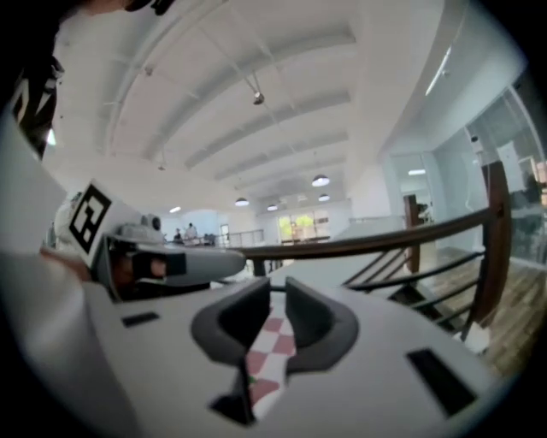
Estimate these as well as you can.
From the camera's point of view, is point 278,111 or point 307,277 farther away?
point 278,111
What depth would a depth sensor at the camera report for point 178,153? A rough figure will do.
3.2 m
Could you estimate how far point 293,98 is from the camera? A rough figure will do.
2.2 m
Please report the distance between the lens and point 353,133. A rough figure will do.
2.8 m
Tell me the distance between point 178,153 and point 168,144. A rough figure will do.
0.7 m
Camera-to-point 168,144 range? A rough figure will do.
2.6 m
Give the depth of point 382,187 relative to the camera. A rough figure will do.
2.4 m
